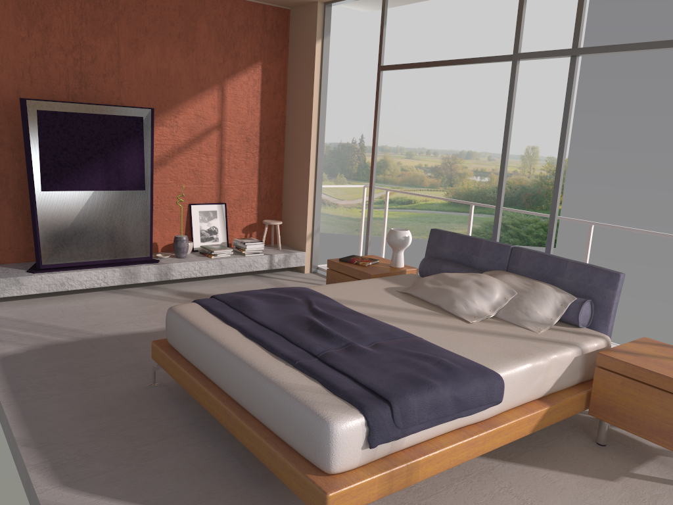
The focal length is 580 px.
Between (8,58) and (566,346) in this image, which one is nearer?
(566,346)

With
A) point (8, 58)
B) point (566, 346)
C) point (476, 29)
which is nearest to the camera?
point (566, 346)

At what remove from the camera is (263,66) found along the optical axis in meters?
6.96

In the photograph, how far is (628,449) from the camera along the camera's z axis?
3.40m

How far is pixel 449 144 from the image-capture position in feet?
76.6

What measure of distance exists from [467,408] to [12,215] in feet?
16.0

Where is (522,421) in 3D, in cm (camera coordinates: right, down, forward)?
(98, 89, 306)

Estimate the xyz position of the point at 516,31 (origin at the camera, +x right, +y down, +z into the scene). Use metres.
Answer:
(1.44, -1.77, 4.67)

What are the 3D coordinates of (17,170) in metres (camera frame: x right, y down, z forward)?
(-3.07, -0.79, 5.61)

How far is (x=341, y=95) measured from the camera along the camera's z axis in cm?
2316

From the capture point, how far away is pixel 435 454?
2.66 m

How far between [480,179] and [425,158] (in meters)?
2.38

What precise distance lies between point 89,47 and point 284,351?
14.3 feet

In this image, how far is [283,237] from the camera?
7.53 metres

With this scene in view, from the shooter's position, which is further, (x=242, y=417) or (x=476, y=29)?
(x=476, y=29)

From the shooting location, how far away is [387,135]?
23387 mm

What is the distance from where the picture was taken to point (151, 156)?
19.5 feet

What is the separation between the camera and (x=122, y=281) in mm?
5850

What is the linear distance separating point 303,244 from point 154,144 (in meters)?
2.07

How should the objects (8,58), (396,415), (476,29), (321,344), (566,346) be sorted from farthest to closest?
(476,29) → (8,58) → (566,346) → (321,344) → (396,415)

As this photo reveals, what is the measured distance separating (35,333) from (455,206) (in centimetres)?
2064

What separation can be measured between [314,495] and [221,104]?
5274 mm

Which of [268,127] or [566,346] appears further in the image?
[268,127]
